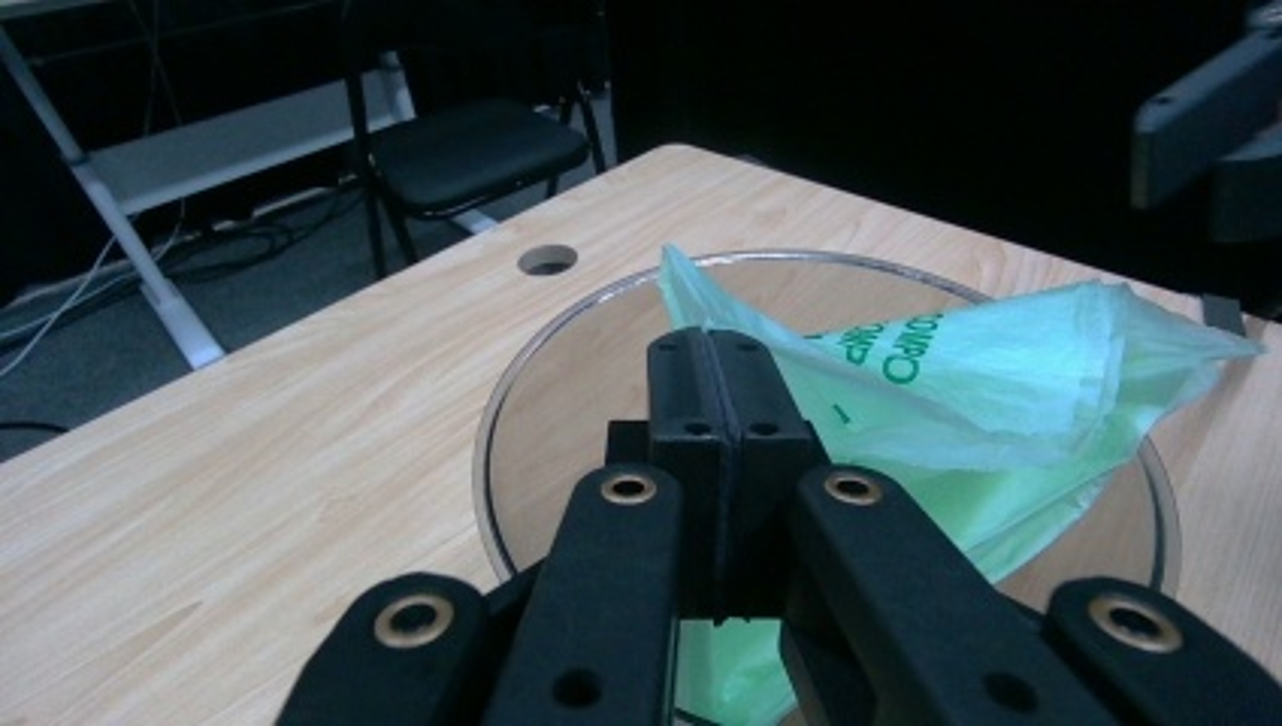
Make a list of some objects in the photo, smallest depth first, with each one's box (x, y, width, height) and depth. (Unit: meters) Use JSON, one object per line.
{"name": "green plastic bag", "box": [659, 245, 605, 336], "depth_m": 0.152}
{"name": "round glass lid", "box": [475, 251, 704, 360], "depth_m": 0.194}
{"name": "black folding chair", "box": [342, 0, 248, 275], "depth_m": 1.151}
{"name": "white desk", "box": [0, 0, 411, 369], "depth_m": 1.489}

